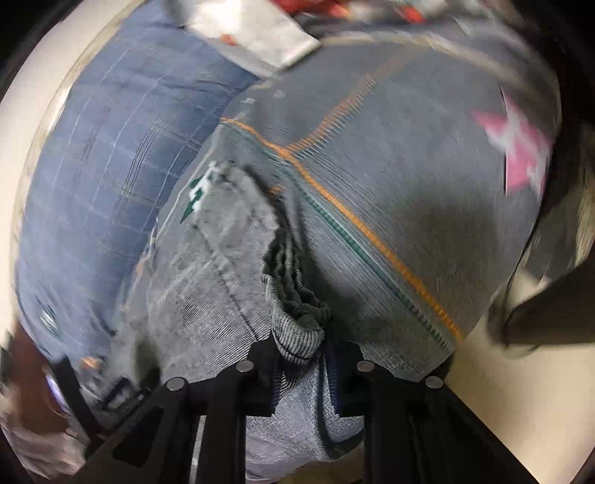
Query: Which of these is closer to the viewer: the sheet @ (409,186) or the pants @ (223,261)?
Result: The sheet is nearer.
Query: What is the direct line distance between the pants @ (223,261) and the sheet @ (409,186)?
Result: They're about 16.5 cm apart.
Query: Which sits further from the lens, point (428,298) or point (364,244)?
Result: That would be point (364,244).
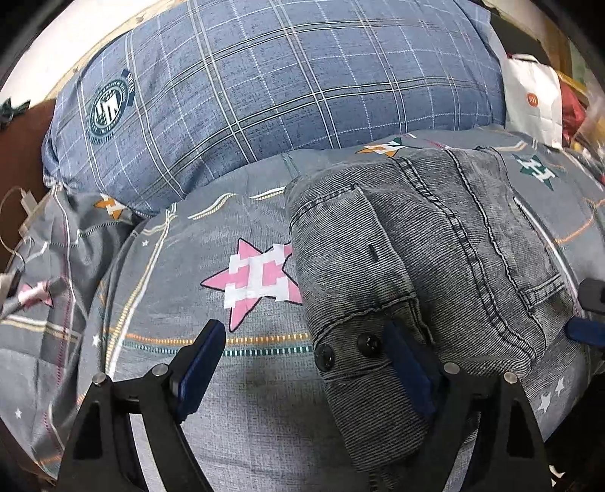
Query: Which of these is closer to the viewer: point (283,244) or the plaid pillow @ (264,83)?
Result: Point (283,244) is nearer.
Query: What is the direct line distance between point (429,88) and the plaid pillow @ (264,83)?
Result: They're about 33.8 cm apart.
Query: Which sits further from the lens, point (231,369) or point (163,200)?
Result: That would be point (163,200).
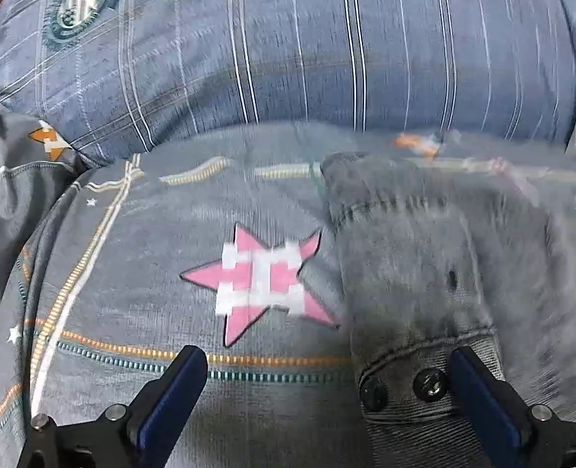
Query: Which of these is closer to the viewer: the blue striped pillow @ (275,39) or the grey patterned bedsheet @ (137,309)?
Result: The grey patterned bedsheet is nearer.
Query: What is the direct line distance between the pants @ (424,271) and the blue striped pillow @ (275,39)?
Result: They're about 36.2 cm apart.
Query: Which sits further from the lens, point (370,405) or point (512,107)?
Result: That would be point (512,107).
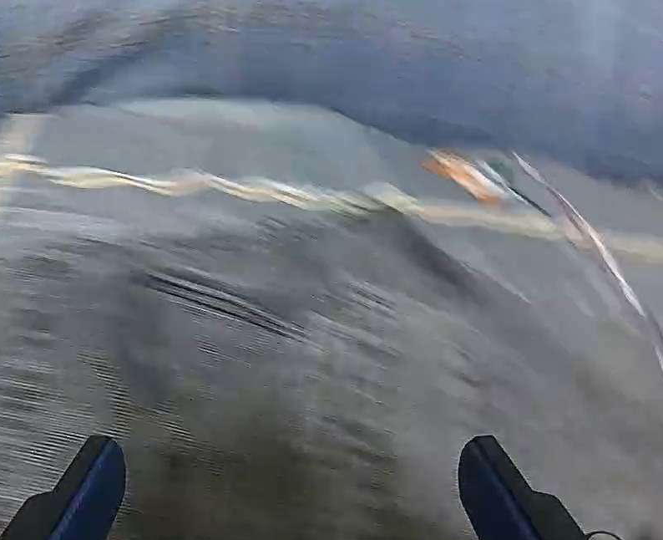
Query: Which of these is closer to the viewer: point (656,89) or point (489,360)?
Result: Point (489,360) is nearer.
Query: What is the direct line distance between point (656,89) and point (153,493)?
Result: They're about 65.9 cm apart.
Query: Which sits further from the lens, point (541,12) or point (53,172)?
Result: That would be point (541,12).
